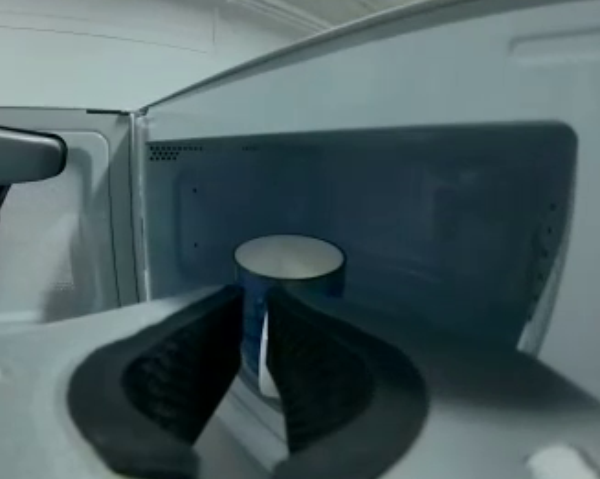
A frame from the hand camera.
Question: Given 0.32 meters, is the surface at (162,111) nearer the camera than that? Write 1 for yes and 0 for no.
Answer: 1

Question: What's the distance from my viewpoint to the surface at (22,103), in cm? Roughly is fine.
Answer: 160 centimeters

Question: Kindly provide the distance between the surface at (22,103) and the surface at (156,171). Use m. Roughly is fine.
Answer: 2.99 meters

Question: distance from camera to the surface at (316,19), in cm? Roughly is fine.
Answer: 306 centimeters

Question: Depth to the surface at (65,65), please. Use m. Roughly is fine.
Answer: 1.72 meters

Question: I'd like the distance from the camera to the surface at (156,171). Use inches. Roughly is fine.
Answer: 10 inches

